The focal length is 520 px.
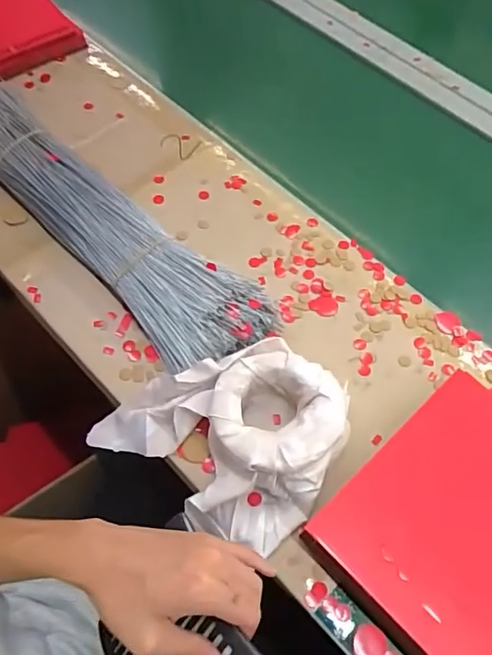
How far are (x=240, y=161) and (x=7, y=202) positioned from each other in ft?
0.98

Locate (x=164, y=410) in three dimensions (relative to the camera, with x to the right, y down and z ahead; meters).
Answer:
(-0.078, 0.082, 0.502)

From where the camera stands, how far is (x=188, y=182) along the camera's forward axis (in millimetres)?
704

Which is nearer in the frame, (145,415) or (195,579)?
(195,579)

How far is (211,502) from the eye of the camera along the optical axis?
1.491 ft

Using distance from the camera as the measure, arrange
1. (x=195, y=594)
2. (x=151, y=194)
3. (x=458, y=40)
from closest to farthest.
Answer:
1. (x=195, y=594)
2. (x=151, y=194)
3. (x=458, y=40)

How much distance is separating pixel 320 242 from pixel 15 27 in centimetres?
58.8

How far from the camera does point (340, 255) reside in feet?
2.09

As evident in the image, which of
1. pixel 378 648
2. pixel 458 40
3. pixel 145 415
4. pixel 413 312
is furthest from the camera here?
pixel 458 40

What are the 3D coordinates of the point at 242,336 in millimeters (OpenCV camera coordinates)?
(-3, 11, 532)

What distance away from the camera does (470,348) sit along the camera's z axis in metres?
0.56

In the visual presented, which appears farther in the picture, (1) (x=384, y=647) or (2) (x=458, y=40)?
(2) (x=458, y=40)

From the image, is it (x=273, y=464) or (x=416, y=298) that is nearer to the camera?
(x=273, y=464)

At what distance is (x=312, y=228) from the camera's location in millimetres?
657

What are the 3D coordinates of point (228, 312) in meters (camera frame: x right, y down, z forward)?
(-0.017, -0.014, 0.541)

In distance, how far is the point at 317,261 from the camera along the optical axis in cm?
63.7

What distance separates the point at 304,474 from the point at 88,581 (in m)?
0.20

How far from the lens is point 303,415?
45.7 cm

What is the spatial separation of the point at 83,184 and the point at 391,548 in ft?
1.70

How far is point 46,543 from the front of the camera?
0.36 metres

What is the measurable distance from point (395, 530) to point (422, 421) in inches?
3.93

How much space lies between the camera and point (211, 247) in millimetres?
645

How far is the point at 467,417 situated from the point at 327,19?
2.502ft
